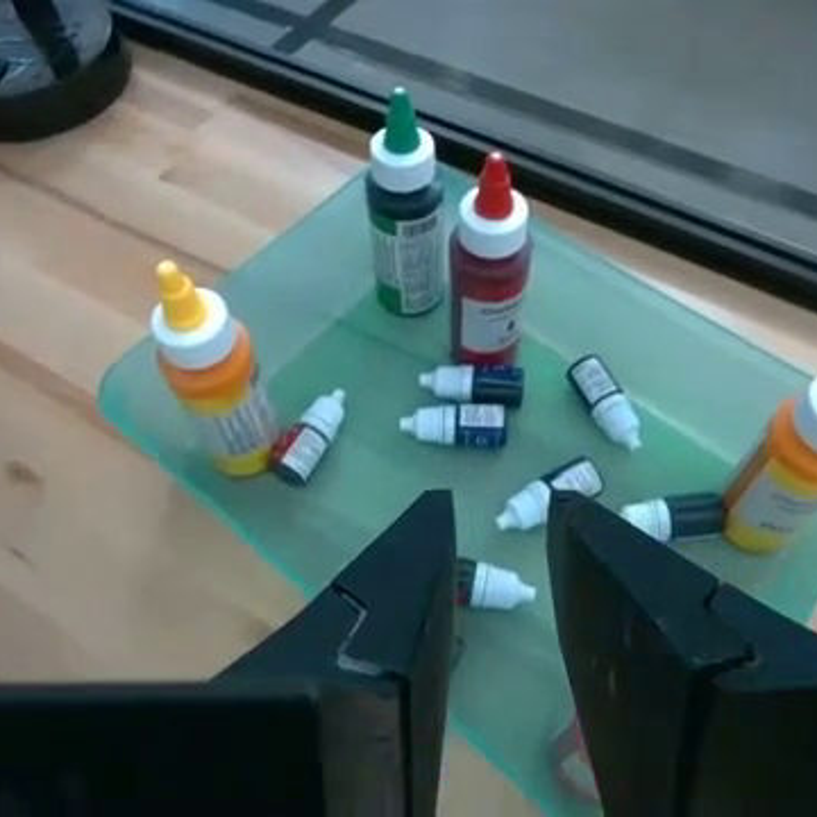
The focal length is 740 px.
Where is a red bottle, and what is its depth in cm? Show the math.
Location: (491, 230)
Opposite edges: (450, 258), (529, 258)
Apparent size = 529 - 450 = 79 px
Actual size ≈ 3.2 cm
Depth = focal length · actual size / apparent size = 740 · 3.2 / 79 = 30.0 cm
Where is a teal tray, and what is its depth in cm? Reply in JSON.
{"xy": [330, 341], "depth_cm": 37.4}
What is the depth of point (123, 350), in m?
0.372
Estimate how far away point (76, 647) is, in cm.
29.4
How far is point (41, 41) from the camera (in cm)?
46.7
